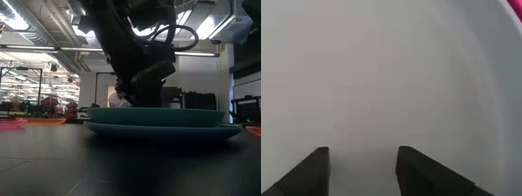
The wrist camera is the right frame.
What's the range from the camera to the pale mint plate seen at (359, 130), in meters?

Around 0.121 m.

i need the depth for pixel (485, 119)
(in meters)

Around 0.120 m.

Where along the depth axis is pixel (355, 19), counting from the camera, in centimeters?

Around 13.1 cm.

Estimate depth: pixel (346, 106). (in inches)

Around 4.9 in.

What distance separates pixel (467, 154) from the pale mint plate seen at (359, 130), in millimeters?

Around 42 mm.

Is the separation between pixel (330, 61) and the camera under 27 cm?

Yes.

